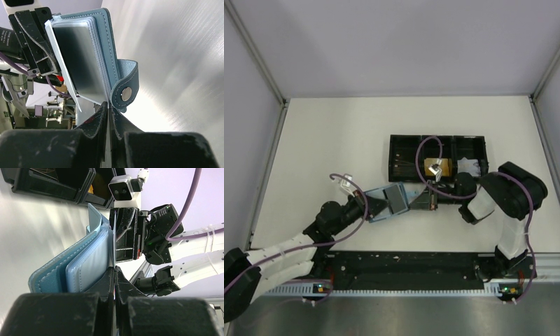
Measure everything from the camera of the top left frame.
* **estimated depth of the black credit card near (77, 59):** 5.6 inches.
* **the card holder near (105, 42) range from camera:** 4.4 inches.
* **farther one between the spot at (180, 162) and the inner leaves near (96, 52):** The inner leaves near (96, 52).
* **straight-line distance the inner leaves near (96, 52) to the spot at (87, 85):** 2.0 inches.
